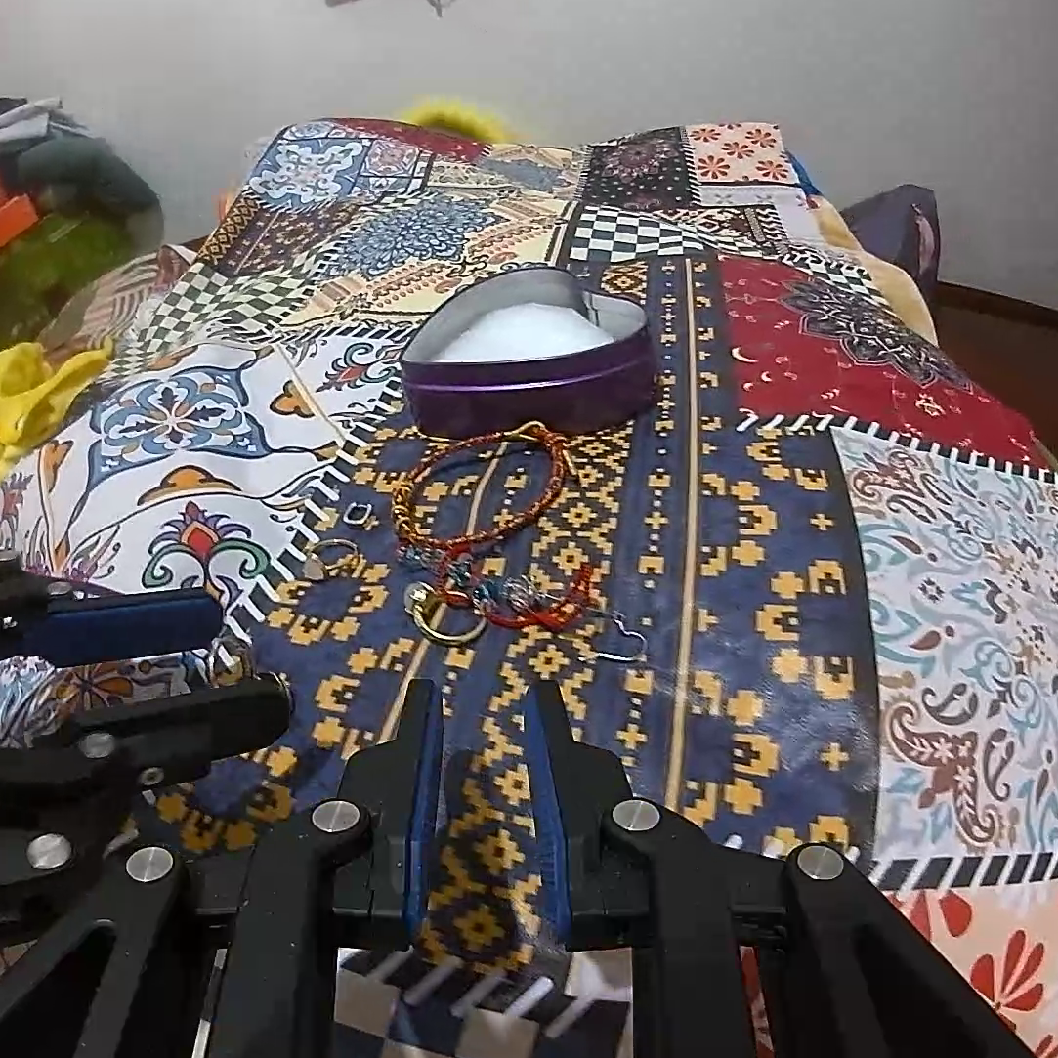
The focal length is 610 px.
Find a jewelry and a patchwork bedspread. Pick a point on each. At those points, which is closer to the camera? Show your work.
Jewelry: at (316, 570), depth ≈ 20.7 cm
Patchwork bedspread: at (902, 649), depth ≈ 12.8 cm
Compare the depths: 12.8 < 20.7
Closer: patchwork bedspread
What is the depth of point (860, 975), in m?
0.04
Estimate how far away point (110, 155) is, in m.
1.21
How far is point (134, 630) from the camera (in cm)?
13.7
